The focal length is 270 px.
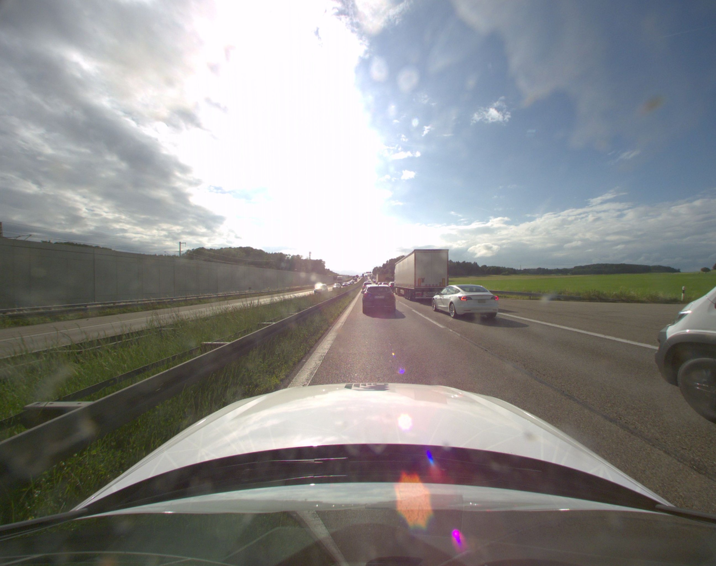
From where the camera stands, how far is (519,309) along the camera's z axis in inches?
560

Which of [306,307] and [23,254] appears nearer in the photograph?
[306,307]

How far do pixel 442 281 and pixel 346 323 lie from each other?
12.0 meters

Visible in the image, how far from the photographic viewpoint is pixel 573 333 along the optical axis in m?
7.88

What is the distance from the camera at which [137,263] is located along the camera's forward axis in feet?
95.2

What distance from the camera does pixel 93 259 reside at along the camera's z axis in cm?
2441

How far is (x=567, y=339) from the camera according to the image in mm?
6946

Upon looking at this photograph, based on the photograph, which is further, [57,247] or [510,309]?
[57,247]

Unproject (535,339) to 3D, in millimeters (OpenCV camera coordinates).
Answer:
(4503, 1494, 6988)

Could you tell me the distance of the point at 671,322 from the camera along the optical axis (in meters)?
3.24

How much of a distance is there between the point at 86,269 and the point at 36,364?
1159 inches

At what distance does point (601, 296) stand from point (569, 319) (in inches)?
542

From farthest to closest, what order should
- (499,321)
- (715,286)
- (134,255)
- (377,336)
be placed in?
(134,255), (499,321), (377,336), (715,286)

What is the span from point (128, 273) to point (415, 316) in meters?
31.3

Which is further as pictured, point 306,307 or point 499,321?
point 499,321

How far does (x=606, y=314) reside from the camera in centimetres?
1219

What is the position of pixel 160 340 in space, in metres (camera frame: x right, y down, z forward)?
(-2.91, 0.84, 3.85)

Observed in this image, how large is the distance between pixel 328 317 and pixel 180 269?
3413 cm

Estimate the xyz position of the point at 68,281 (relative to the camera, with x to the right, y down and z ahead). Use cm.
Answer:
(-2454, 2, 2228)

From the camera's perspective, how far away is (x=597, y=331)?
7.97 m

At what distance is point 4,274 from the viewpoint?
18413 millimetres

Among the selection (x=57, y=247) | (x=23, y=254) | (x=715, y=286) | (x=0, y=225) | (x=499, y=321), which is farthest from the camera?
(x=0, y=225)

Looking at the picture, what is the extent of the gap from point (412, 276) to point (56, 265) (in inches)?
1121
